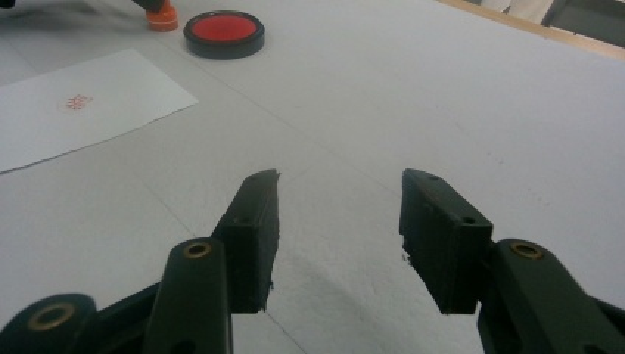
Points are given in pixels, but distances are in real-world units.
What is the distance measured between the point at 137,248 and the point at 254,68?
0.547 ft

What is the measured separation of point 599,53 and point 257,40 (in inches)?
12.86

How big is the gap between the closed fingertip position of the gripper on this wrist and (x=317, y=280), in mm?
50

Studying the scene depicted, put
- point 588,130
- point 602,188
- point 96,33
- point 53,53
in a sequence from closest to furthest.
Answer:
point 602,188 → point 588,130 → point 53,53 → point 96,33

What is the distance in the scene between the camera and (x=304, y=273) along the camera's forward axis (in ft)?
0.47

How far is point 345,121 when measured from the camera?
218 millimetres

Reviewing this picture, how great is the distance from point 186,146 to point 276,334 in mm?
121

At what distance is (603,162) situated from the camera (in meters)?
0.20

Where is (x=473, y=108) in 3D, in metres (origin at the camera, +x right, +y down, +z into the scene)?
(0.120, -0.051, 0.237)

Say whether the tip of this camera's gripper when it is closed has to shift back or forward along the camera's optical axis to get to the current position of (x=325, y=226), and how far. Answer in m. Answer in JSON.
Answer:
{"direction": "forward", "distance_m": 0.049}

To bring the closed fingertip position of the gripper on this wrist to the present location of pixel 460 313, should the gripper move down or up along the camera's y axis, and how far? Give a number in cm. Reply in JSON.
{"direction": "down", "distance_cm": 2.6}

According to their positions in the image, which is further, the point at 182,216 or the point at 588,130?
the point at 588,130

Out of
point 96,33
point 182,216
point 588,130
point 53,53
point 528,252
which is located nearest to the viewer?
point 528,252

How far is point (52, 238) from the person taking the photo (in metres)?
0.15

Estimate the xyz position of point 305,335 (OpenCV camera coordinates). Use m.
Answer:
(-0.002, 0.063, 0.126)

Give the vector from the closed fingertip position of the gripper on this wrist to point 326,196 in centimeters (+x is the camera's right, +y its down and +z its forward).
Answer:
(-0.1, 0.4, 6.1)

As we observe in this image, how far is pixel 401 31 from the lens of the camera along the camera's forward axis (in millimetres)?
320

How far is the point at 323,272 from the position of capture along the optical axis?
144 mm

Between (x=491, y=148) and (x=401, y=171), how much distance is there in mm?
69

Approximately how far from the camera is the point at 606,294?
0.14m

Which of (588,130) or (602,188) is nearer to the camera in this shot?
(602,188)

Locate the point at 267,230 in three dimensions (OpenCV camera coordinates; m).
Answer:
(-0.011, 0.014, 0.081)

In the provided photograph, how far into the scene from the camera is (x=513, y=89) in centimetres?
25.9

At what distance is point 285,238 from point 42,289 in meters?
0.10

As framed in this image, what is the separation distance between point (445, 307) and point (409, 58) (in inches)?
10.02

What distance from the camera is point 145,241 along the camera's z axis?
0.15 m

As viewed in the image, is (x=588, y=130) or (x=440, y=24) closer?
(x=588, y=130)
